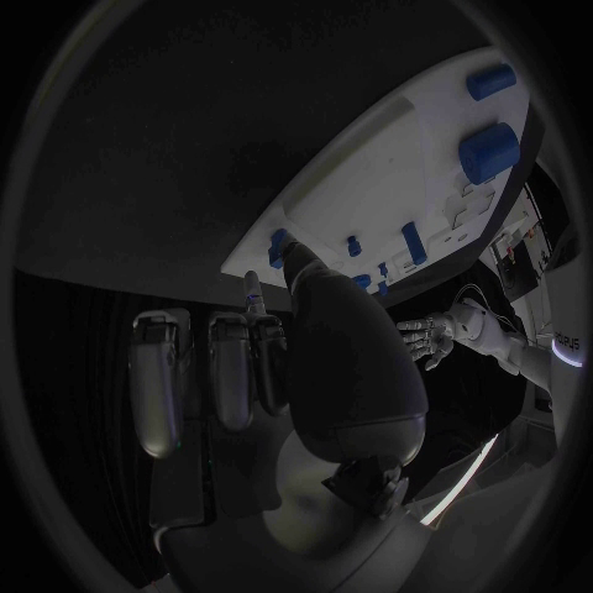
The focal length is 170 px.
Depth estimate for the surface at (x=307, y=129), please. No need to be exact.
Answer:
roughly 3 in
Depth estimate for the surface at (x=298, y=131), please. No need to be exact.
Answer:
roughly 3 in
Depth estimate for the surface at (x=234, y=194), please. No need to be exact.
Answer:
roughly 5 in
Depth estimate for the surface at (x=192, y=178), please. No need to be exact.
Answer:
roughly 4 in
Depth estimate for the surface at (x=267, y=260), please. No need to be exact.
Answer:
roughly 8 in
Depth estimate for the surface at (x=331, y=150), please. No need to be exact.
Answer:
roughly 4 in
